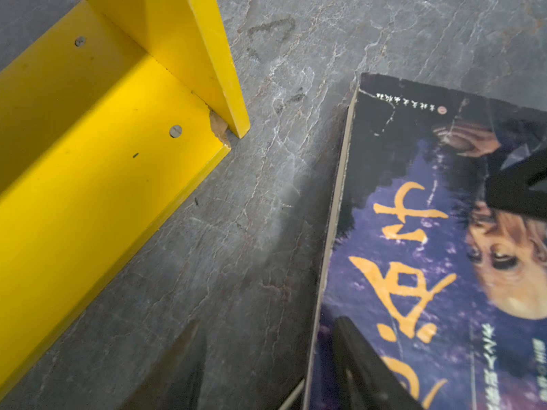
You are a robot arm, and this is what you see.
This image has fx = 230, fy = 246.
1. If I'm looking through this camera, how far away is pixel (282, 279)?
About 15.4 centimetres
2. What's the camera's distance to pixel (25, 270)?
About 15.4 centimetres
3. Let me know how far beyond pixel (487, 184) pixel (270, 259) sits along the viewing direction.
About 4.7 centimetres
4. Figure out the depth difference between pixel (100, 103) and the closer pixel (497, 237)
About 6.5 centimetres
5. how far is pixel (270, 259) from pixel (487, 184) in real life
About 12.0 centimetres
